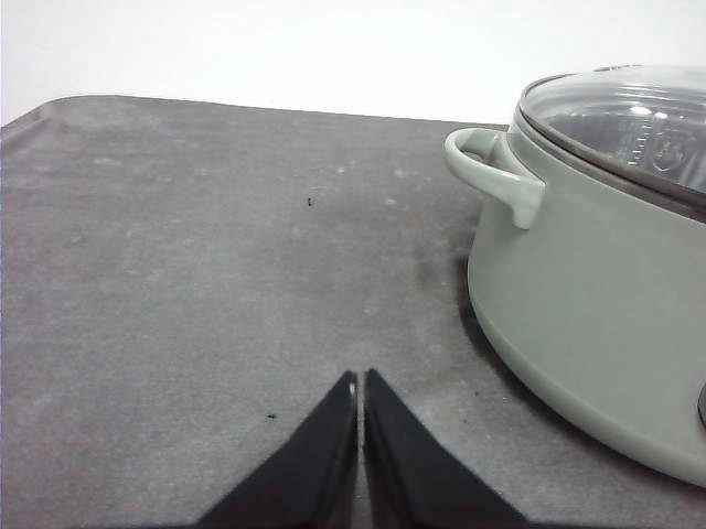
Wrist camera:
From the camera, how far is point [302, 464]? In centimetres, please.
That's 8.5 centimetres.
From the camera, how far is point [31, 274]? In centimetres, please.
That's 34.0 centimetres.
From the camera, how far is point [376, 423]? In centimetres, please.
That's 9.9 centimetres.
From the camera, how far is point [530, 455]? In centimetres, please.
That's 25.1 centimetres.
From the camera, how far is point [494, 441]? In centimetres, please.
That's 25.7 centimetres.
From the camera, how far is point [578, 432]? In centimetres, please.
That's 26.7 centimetres.
